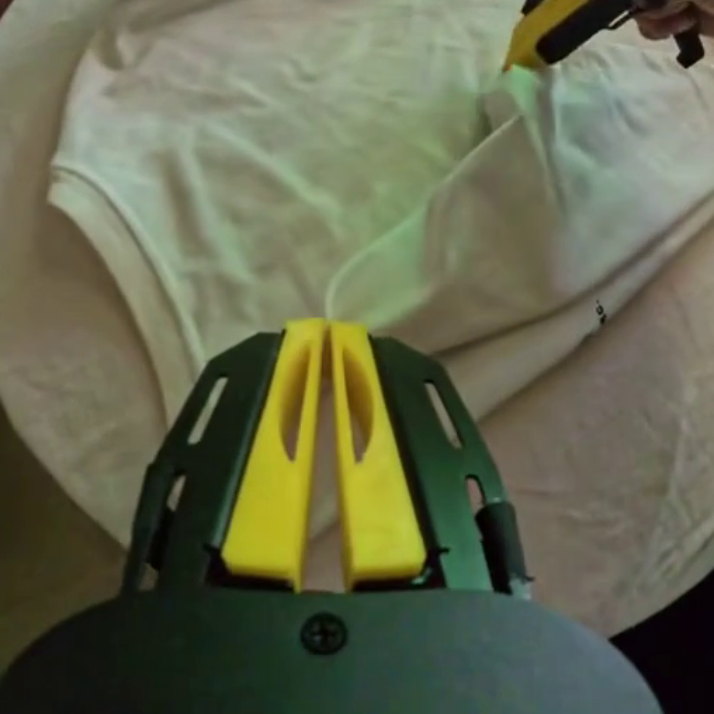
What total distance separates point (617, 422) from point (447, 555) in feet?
0.601

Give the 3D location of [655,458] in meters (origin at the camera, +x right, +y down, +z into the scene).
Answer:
(0.179, 0.063, 0.195)

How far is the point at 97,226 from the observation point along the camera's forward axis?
150mm

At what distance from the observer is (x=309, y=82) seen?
18.3cm

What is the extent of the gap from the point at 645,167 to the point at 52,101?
1.262 feet

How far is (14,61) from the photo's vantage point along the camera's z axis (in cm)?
16.5

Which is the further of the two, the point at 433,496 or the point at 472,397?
the point at 472,397

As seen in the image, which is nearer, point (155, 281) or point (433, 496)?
point (433, 496)

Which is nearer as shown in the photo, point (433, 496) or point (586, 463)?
point (433, 496)

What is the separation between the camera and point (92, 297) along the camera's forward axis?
162mm

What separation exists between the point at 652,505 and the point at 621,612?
0.231 ft

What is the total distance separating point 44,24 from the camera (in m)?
0.170

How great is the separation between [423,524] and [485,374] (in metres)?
0.121

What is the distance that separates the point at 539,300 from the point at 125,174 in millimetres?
211

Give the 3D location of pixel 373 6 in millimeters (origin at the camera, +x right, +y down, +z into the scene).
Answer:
(15, -227, 195)

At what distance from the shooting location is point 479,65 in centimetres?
19.6

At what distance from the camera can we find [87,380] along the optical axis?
160mm

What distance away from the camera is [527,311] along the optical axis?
17.9cm

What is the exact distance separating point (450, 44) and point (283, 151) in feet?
0.449

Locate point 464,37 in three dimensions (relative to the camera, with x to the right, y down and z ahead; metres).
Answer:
(0.075, -0.205, 0.200)

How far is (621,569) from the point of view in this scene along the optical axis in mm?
187
